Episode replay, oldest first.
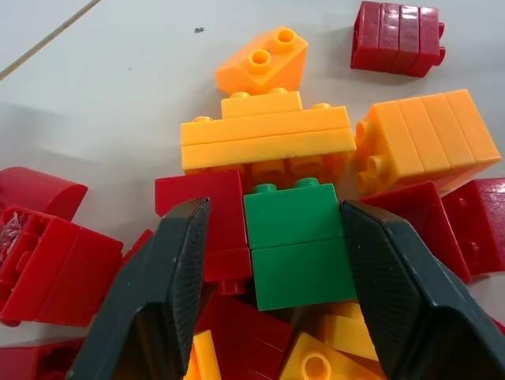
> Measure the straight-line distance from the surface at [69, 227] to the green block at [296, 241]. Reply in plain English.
The distance is about 7 cm.
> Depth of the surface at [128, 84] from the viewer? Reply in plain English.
Around 16 cm.
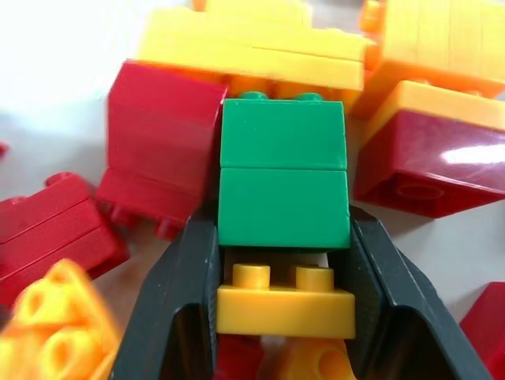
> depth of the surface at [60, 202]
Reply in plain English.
The depth is 9 cm.
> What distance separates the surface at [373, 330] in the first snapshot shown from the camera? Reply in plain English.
Somewhere near 8 cm.
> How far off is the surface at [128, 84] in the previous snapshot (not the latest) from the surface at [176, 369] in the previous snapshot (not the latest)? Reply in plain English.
approx 14 cm
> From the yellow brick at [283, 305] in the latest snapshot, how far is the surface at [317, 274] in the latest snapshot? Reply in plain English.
The distance is about 1 cm.
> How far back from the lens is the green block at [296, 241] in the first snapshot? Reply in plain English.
It's about 10 cm away.
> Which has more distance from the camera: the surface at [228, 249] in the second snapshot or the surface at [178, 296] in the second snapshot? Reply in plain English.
Probably the surface at [228, 249] in the second snapshot.
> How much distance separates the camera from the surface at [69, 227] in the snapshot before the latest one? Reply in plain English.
Close to 10 cm.
